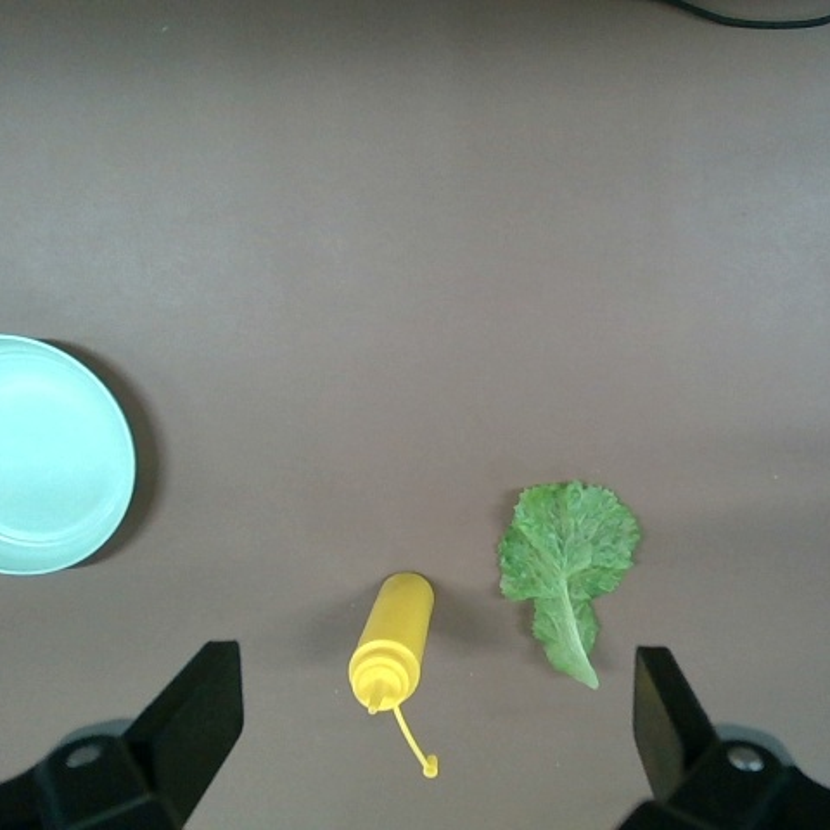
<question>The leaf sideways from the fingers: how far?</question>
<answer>Right: 7.9 centimetres</answer>
